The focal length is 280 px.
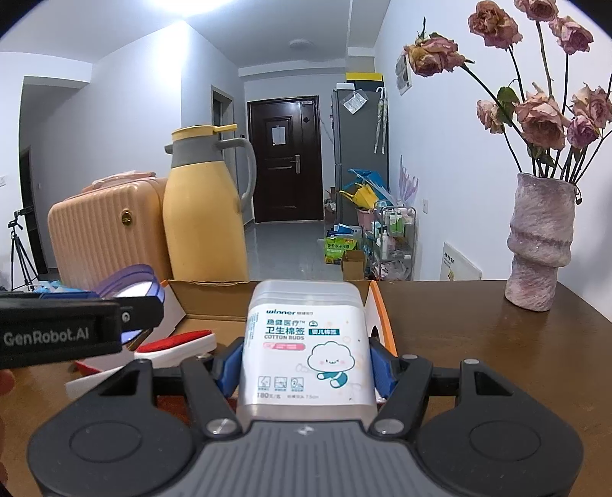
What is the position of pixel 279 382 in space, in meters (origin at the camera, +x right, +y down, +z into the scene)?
(-0.010, 0.040, 0.103)

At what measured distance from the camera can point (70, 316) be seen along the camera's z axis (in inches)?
2.86

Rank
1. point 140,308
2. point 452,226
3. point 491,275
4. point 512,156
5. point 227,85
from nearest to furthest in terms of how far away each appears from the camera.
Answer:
point 140,308 → point 512,156 → point 491,275 → point 452,226 → point 227,85

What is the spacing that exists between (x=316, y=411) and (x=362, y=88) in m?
3.15

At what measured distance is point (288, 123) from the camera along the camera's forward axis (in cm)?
399.9

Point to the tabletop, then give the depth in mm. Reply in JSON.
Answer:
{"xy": [497, 344], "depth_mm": 333}

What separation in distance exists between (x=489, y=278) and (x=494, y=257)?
87 mm

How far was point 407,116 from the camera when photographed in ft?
5.94

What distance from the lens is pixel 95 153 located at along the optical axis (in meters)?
2.31

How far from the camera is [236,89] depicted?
11.751 ft

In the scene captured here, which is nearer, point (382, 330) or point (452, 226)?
point (382, 330)

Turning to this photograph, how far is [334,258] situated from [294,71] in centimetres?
321.8

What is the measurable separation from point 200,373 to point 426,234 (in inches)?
70.74

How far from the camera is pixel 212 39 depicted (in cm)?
238.7

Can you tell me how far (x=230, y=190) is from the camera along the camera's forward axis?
1.417ft

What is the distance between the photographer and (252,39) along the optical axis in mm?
2553

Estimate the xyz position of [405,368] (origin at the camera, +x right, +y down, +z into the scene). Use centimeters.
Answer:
(3.5, 3.3, 9.4)

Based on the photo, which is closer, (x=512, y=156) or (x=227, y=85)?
(x=512, y=156)
